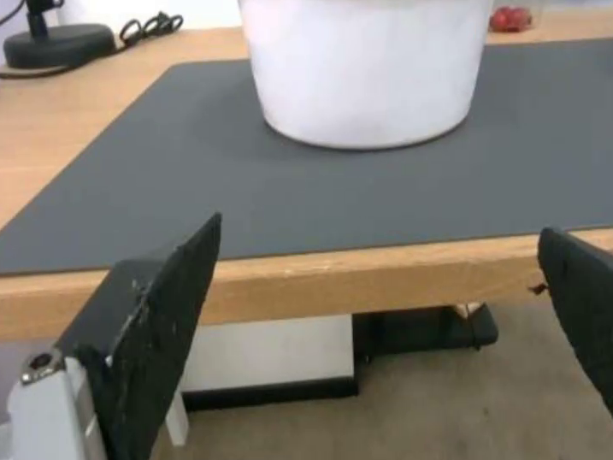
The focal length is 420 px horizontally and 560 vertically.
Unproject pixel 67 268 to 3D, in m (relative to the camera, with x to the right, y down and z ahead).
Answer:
(-0.126, 0.016, 0.232)

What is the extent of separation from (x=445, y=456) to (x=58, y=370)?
1.074m

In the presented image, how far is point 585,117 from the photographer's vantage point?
0.336 metres

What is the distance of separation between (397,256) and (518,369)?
114.4cm

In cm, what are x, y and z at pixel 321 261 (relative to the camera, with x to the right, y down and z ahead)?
(0.8, 1.3, 22.6)

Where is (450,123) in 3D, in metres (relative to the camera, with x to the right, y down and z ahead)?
(0.115, -0.064, 0.322)

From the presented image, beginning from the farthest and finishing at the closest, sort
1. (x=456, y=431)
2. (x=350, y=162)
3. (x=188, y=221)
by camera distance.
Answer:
(x=456, y=431) → (x=350, y=162) → (x=188, y=221)

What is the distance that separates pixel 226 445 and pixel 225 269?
3.197 ft

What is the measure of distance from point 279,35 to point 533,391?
1129 millimetres

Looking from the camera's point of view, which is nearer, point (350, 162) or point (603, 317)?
point (603, 317)

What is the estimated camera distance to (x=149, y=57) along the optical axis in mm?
638

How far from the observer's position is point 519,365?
3.860ft

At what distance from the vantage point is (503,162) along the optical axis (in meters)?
0.286

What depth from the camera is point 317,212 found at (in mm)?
259

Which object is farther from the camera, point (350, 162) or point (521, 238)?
point (350, 162)

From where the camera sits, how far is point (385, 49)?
276mm

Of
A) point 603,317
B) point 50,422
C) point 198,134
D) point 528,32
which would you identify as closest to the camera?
point 50,422

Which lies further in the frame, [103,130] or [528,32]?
[528,32]

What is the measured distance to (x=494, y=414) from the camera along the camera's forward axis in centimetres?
106.3

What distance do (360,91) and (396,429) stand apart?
0.927 m

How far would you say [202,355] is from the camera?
3.770 ft

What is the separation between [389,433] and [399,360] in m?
0.216

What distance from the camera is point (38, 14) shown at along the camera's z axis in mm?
660
